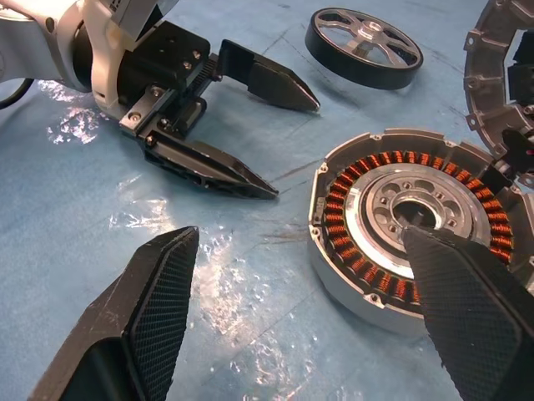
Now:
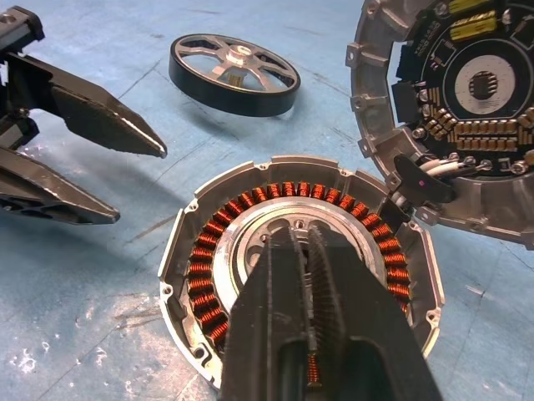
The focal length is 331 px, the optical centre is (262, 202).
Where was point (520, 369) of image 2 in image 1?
out of view
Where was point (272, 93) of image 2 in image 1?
[398, 69]
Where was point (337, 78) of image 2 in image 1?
[457, 58]
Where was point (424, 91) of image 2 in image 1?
out of view
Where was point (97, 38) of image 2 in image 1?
[231, 5]
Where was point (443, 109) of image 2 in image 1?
out of view
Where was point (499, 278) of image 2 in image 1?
out of view
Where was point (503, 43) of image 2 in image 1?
out of view
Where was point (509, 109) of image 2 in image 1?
out of view
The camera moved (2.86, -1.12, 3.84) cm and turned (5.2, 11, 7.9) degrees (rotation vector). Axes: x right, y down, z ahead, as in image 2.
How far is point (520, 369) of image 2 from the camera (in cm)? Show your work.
Same point in image 1: out of view, so can't triangulate
Estimated depth ≈ 12.1 cm
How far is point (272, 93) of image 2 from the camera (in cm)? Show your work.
Same point in image 1: (398, 69)
Lens distortion: small
Corrected for the turn = (398, 69) rotated by (-5.2, -11, -7.9) degrees = (310, 97)
Shift in x = 310 − 272 = 38 px
Pixels from centre = 310 − 262 = 48 px
Depth = (focal length × move right − pixels from centre × move ahead) ÷ shift = (331 × 2.86 − 48 × 3.84) ÷ 38 = (946.66 − 184.32) ÷ 38 = 762.34 ÷ 38 = 20.1 cm
